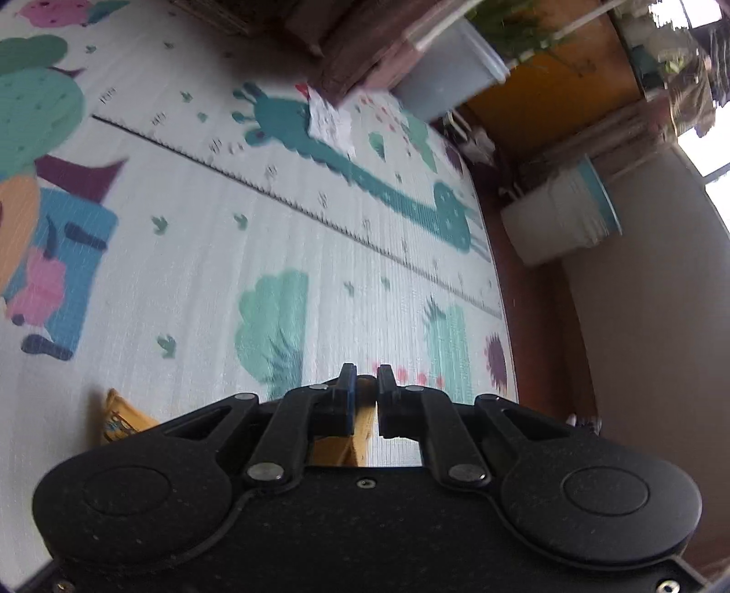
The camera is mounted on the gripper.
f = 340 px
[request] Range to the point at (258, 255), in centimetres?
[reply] approximately 42.0 centimetres
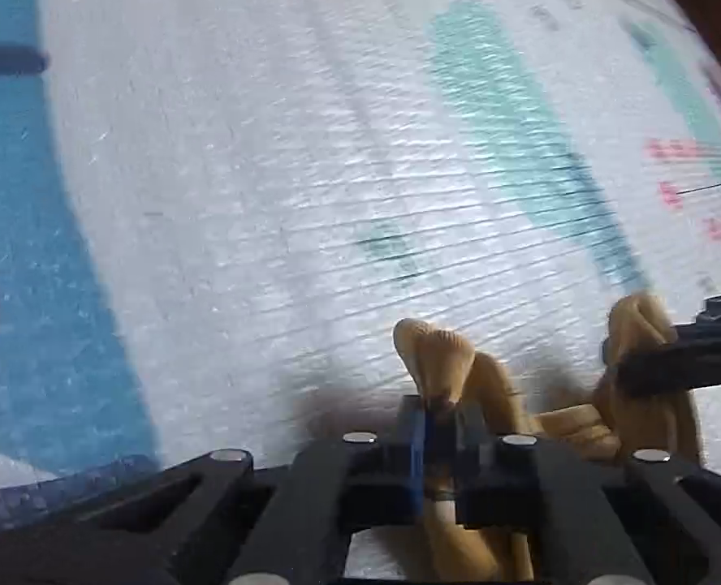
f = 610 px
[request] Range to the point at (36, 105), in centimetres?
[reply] approximately 15.1 centimetres
